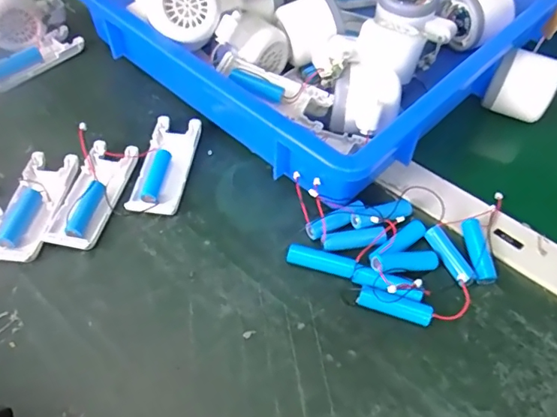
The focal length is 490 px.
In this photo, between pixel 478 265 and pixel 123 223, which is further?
pixel 123 223

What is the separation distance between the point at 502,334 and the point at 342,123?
20.1cm

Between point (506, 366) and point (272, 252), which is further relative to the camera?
point (272, 252)

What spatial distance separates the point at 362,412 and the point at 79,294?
0.213 metres

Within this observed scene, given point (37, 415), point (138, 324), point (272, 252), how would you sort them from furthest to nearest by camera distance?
point (272, 252), point (138, 324), point (37, 415)

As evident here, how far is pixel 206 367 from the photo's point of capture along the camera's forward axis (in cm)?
32.3

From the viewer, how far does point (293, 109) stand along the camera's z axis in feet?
1.360

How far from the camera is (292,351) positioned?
332 millimetres

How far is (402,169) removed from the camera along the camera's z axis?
0.420m

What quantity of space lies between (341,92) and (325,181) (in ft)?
0.253

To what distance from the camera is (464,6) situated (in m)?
0.484

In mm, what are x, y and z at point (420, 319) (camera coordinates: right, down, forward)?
(98, 77, 337)

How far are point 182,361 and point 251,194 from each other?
146 millimetres

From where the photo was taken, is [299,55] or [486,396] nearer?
[486,396]

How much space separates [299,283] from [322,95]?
16.1 cm

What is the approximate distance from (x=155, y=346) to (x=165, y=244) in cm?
8.2

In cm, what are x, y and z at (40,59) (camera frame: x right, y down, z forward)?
(-23.8, -14.9, 48.6)

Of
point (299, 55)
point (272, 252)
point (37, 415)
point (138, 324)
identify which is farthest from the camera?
point (299, 55)

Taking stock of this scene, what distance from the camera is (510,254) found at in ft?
1.240

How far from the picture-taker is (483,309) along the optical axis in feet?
1.154

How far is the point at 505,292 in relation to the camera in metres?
0.360

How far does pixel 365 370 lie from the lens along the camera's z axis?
1.065ft

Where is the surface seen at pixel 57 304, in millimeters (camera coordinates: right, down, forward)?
(-158, 68, 348)
